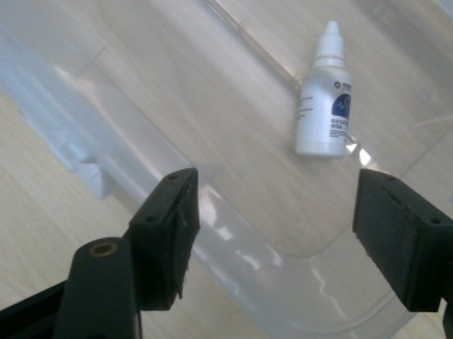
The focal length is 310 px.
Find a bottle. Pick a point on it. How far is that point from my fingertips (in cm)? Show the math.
Where the fingertips would meet: at (273, 187), depth ≈ 11.2 cm
Bottle: at (324, 98), depth ≈ 18.1 cm
Ahead = object depth − fingertip depth = 18.1 − 11.2 = 6.9 cm
Right of the fingertips ≈ 3.6 cm
Down from the fingertips ≈ -4.9 cm
Total distance = √(ahead² + right² + down²) = √(6.9² + 3.6² + (-4.9)²) = 9.2 cm
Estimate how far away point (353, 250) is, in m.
0.215
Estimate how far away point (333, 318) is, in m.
0.218
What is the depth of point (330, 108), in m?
0.181
